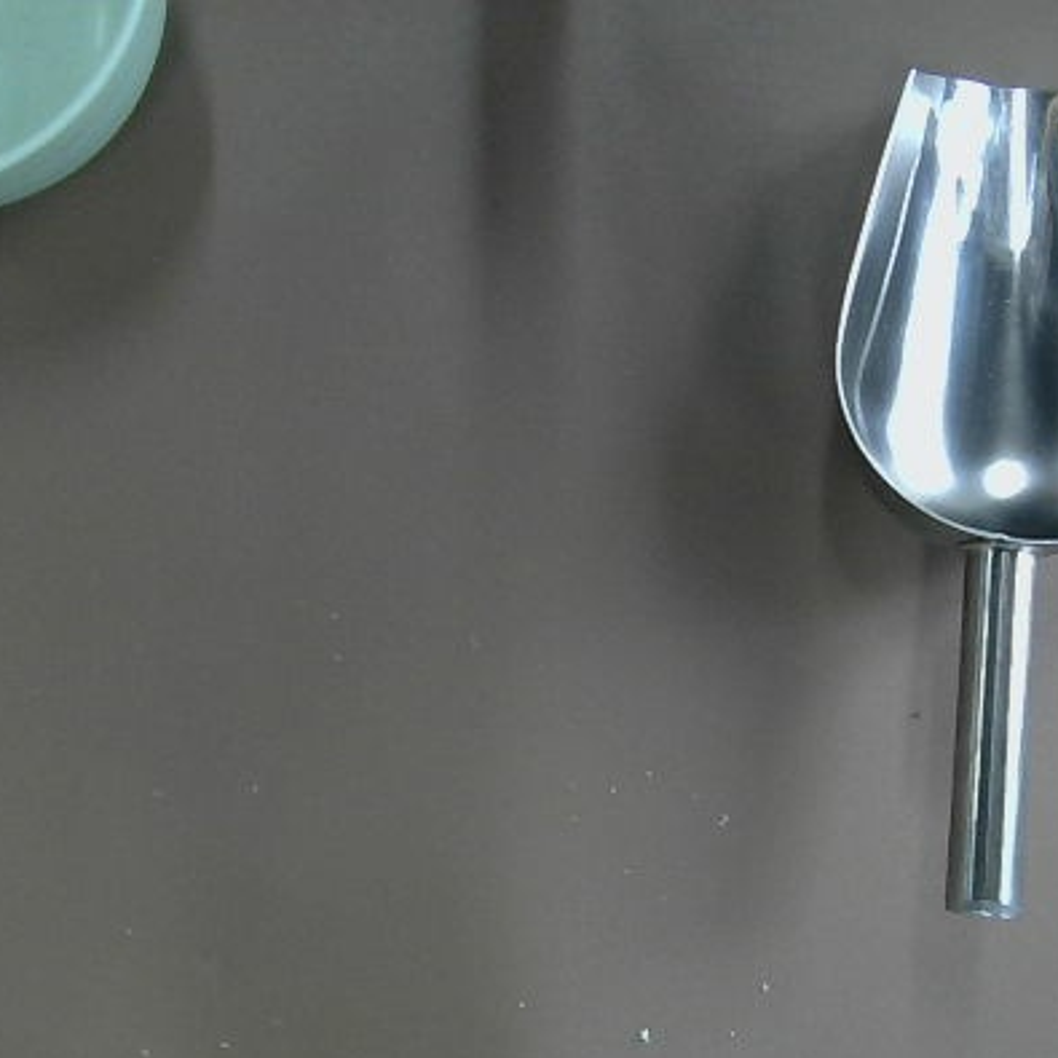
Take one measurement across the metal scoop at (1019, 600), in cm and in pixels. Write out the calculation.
Physical size ≈ 23.2 cm
Opposite edges: (1019, 89), (1019, 912)
Apparent size = 912 - 89 = 823 px
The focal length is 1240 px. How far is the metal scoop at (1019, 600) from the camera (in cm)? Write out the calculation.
Depth = focal length * physical size / apparent size = 1240 * 23.2 / 823 = 35.0 cm
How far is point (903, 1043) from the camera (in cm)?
35.9
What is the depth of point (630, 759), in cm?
35.8
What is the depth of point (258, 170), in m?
0.358
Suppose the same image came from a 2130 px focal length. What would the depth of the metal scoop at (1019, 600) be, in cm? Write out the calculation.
Depth = focal length * physical size / apparent size = 2130 * 23.2 / 823 = 60.0 cm
